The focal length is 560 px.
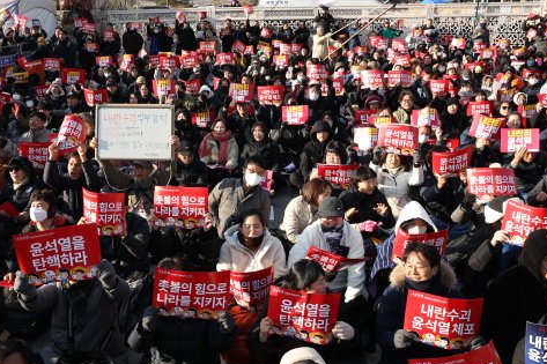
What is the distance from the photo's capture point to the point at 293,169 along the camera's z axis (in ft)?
29.3

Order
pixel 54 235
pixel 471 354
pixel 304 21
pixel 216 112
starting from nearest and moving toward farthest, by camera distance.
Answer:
pixel 471 354, pixel 54 235, pixel 216 112, pixel 304 21

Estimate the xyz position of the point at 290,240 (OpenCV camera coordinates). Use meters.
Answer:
(0.16, 0.57, 5.51)

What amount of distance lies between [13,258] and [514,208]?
4.51m

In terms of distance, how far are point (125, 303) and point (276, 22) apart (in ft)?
75.3

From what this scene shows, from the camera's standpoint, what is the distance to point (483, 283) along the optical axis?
4681mm

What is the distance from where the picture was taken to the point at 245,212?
4616 millimetres

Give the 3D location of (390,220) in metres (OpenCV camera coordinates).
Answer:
(1.15, 0.37, 5.65)

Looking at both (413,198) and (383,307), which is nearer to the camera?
(383,307)

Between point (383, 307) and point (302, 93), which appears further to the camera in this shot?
point (302, 93)

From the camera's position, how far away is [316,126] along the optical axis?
7842 mm

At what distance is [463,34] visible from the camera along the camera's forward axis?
78.8ft

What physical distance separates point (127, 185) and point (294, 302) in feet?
10.7

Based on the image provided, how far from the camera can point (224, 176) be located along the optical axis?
26.1 ft

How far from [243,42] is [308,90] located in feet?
32.7

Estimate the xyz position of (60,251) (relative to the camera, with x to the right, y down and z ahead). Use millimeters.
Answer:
(-1426, 465, 3658)

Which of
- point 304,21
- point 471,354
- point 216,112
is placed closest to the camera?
point 471,354

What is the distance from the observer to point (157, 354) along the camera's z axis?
362 centimetres

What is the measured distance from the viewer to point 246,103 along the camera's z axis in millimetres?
9966

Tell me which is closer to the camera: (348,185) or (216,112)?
(348,185)

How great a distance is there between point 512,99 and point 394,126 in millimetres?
4223

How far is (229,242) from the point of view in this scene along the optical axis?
4557mm

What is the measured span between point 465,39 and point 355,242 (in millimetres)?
16399
